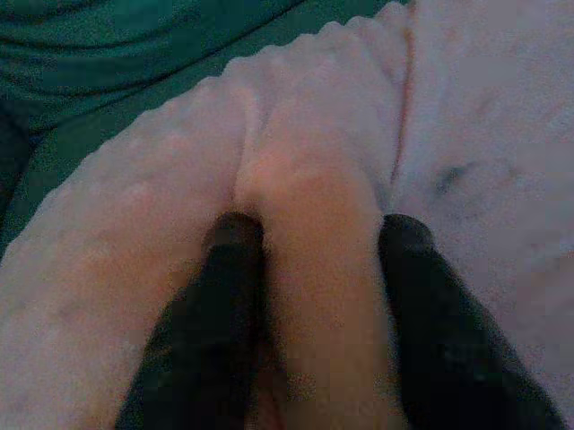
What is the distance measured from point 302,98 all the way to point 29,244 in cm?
10.0

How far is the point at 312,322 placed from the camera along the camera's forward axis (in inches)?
2.64

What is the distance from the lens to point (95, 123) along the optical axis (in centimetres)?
29.1

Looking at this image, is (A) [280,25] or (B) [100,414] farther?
(A) [280,25]

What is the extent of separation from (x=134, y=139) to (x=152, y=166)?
25 mm

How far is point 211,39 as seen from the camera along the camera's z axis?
290 millimetres

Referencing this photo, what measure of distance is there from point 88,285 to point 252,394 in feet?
0.15

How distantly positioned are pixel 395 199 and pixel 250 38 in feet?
0.79

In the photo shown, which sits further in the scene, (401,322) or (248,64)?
(248,64)

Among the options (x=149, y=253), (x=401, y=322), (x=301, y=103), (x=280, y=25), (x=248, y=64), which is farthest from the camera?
(x=280, y=25)

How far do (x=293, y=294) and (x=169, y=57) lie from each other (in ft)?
0.90

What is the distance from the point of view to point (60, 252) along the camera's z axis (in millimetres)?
96

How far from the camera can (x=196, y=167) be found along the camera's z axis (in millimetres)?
112

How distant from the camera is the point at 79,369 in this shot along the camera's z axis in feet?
0.23

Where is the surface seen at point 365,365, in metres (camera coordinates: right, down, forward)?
(0.013, 0.025, 0.061)

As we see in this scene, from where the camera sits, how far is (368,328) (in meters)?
0.06

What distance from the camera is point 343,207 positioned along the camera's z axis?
7.7 centimetres

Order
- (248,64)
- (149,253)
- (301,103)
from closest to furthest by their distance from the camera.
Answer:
1. (149,253)
2. (301,103)
3. (248,64)

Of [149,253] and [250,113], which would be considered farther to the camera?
[250,113]

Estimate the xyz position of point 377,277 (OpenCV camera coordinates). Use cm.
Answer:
(1.6, 1.2, 6.8)

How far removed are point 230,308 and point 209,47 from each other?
282 millimetres

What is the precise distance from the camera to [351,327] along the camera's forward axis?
0.210ft

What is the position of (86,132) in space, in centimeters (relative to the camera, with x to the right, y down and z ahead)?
(-16.2, -6.6, 28.8)
